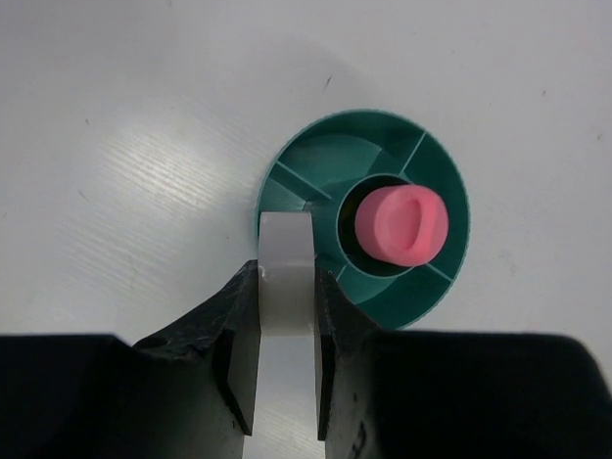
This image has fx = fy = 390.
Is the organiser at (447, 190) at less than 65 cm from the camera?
yes
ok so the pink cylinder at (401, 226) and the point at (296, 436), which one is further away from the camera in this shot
The point at (296, 436) is deeper.
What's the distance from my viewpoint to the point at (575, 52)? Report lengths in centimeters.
Roughly 39.4 cm from the viewpoint.
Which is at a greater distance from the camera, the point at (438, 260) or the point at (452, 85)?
The point at (452, 85) is further.
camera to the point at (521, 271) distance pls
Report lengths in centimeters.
38.8 cm.
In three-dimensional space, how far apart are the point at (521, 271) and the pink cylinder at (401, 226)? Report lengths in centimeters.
About 26.0 cm.
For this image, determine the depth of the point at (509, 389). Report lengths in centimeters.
I'd say 3.1 cm.
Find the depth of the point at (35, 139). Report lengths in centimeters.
It's about 28.9 cm away.
